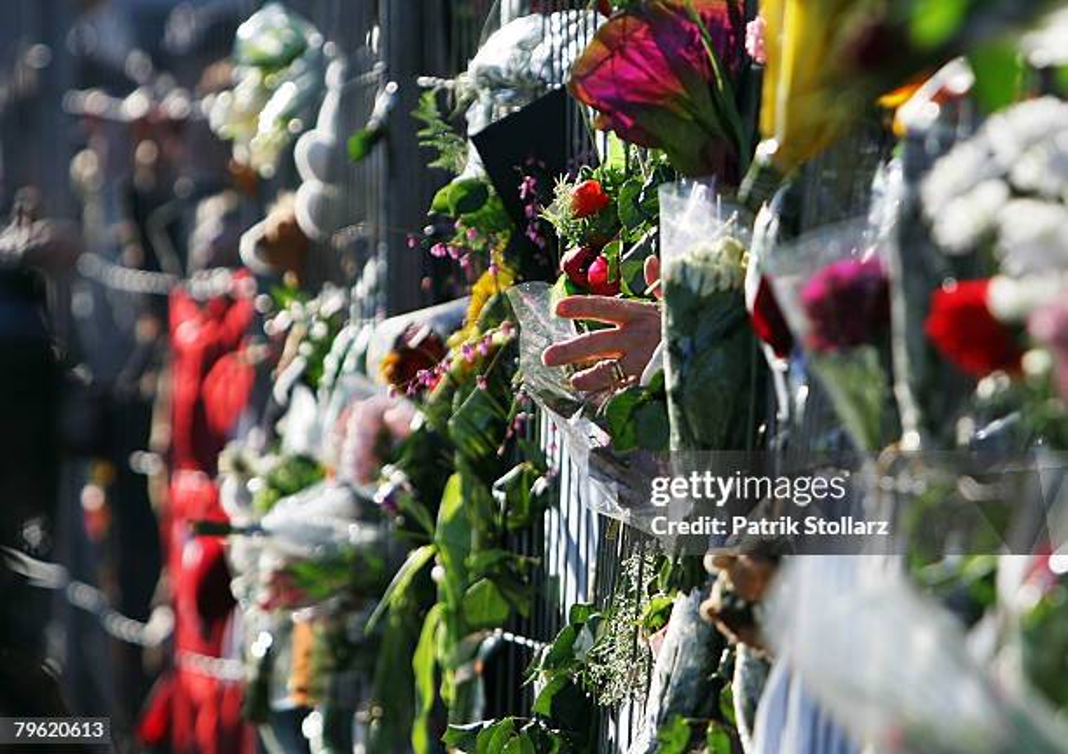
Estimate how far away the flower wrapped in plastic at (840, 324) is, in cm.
421.5
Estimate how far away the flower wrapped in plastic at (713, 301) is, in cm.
570.3
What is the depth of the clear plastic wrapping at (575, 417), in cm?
664.1
